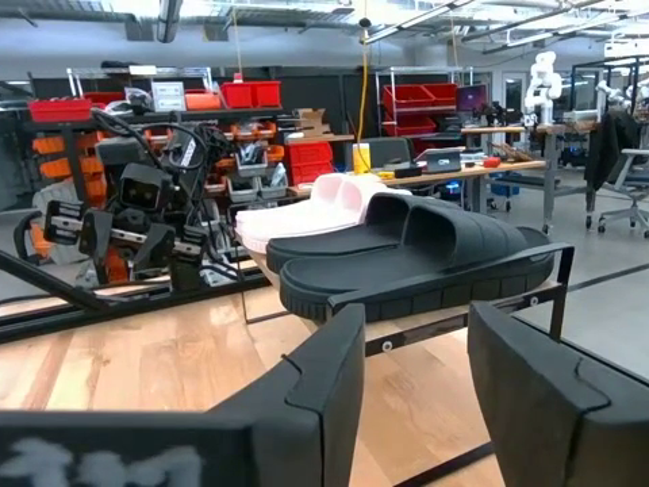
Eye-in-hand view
[request] The black slide @ [465, 257]: how far in front of the fingers, along the direction the hand points, in metres?
[reply] 0.169 m
[request] Before grasping the black slide @ [465, 257], should you move the gripper right? True or false?
[reply] true
